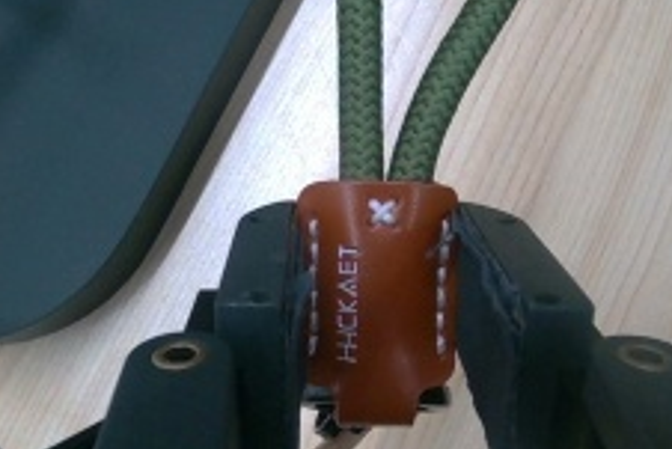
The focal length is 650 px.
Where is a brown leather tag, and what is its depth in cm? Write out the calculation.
Position in the image: (376, 230)
Edge pixels: (377, 182), (377, 423)
Span in the image = 423 − 182 = 241 px
Physical span ≈ 3.6 cm
Distance = focal length × physical span / span in the image = 650 × 3.6 / 241 = 9.7 cm
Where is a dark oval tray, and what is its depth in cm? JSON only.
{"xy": [13, 63], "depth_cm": 27.0}
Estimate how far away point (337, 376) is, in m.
0.095
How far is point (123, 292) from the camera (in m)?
0.257
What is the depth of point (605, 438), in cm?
6.9
